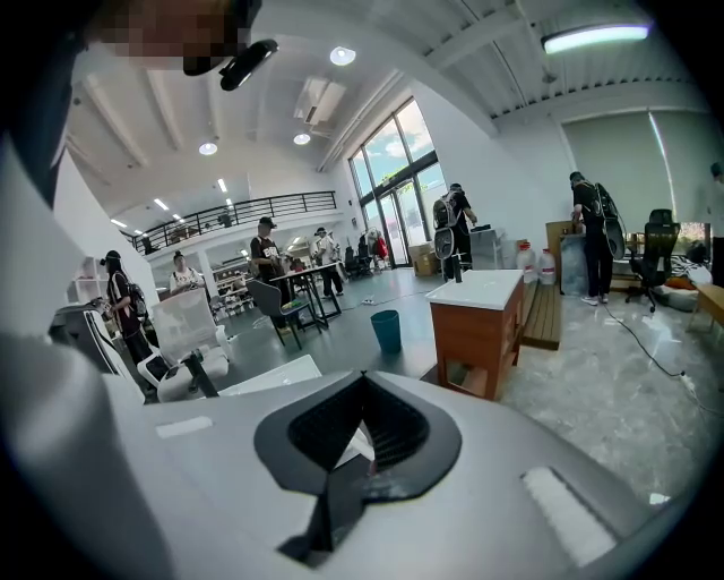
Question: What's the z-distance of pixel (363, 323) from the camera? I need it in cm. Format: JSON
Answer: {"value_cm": 191}

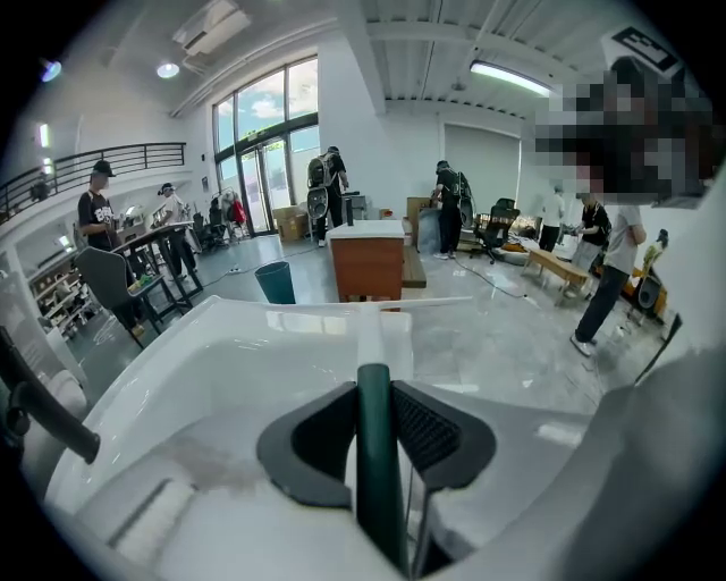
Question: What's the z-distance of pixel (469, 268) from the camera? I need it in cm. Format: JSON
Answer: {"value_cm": 231}

